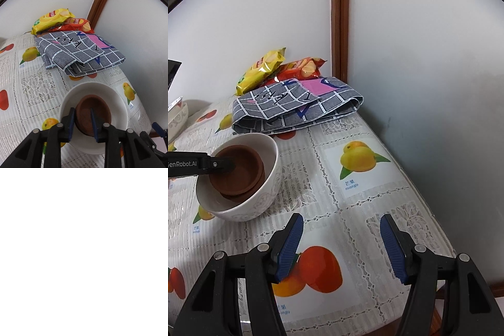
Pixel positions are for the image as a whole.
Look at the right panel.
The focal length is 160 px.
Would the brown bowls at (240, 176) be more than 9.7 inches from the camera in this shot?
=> Nope.
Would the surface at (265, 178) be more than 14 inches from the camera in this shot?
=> Nope.
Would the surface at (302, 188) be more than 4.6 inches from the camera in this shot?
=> Yep.
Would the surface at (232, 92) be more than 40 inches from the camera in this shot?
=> Nope.
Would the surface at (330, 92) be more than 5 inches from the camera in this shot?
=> Yep.
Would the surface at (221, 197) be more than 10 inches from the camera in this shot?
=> Nope.
